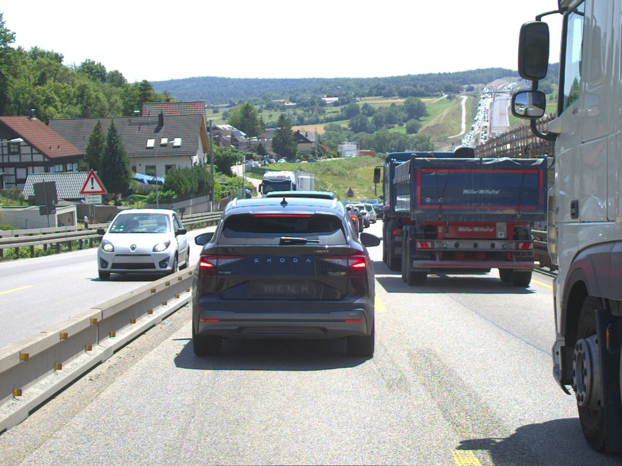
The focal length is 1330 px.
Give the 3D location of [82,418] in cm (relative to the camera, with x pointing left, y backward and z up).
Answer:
(165, -960, -133)

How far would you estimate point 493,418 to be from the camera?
31.8ft

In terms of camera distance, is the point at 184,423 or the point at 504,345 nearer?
the point at 184,423

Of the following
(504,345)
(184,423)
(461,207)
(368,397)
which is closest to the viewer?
(184,423)

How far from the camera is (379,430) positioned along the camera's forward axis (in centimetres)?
912

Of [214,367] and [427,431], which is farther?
[214,367]

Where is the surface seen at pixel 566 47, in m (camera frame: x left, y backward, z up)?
(-1.66, -8.68, 1.20)

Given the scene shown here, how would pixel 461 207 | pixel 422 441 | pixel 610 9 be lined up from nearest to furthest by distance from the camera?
pixel 610 9
pixel 422 441
pixel 461 207

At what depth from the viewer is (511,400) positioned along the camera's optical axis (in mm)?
10608

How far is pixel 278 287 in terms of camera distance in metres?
12.4

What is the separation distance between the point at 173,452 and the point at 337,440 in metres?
1.18

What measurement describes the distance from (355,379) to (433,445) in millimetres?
3199

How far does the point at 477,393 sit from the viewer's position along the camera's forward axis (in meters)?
10.9

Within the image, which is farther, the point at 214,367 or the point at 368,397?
the point at 214,367

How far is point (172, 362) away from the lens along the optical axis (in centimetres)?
1291

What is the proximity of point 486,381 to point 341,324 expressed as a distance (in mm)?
1449

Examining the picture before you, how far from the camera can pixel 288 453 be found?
8292mm

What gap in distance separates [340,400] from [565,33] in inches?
137

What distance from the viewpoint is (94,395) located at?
10756mm

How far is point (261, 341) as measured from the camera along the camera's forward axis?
1244 centimetres

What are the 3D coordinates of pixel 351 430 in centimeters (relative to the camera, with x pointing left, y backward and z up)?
(-28, -916, -135)

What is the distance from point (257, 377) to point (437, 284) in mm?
14538

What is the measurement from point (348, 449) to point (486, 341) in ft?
23.3
